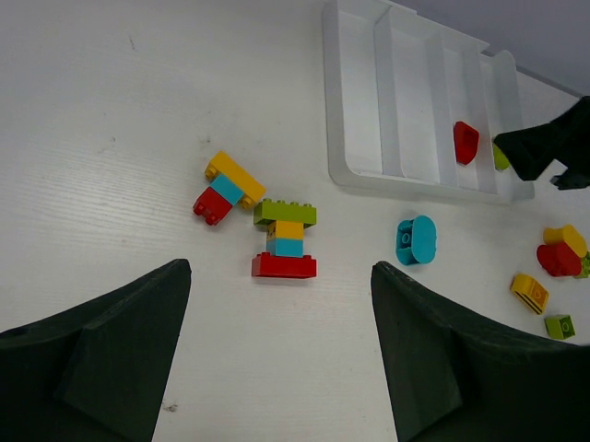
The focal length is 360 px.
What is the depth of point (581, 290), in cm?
60.1
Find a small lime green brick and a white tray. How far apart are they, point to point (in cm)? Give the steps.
Small lime green brick: pixel (560, 326), depth: about 53.3 cm
White tray: pixel (407, 77), depth: about 53.4 cm
Offset across the image: about 43.7 cm
Depth offset = 53.4 - 53.3 = 0.1 cm
Total distance = sqrt(offset across the image^2 + depth offset^2) = sqrt(43.7^2 + 0.1^2) = 43.7 cm
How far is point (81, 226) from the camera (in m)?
0.333
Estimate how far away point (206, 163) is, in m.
0.391
